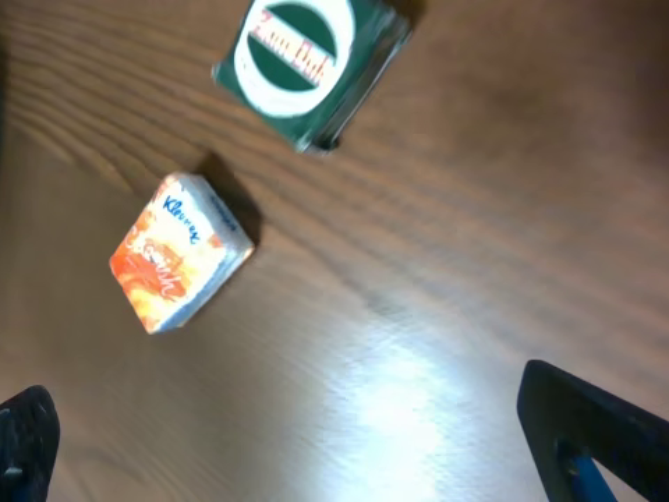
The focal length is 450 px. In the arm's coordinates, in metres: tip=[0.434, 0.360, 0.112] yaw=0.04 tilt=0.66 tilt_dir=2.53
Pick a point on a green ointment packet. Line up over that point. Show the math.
Green ointment packet: pixel (301, 67)
Spot straight below the gripper: (418, 318)
Gap right in the picture ~ -0.042 m
Gap up in the picture ~ 0.104 m
Picture right, in the arm's axes = (cos(yaw), sin(yaw)) = (cos(0.04), sin(0.04)) = (0.999, 0.040)
Picture up, in the arm's axes = (-sin(yaw), cos(yaw)) = (-0.040, 0.999)
Move = gap right * picture right + gap up * picture up = -0.042 * (0.999, 0.040) + 0.104 * (-0.040, 0.999) = (-0.046, 0.102) m
New position = tip + move = (0.434, 0.360) + (-0.046, 0.102) = (0.388, 0.462) m
Length of the move = sqrt((-0.046)**2 + 0.102**2) = 0.112 m
Already lined up (within 0.02 m)? 0.112 >= 0.02, so no
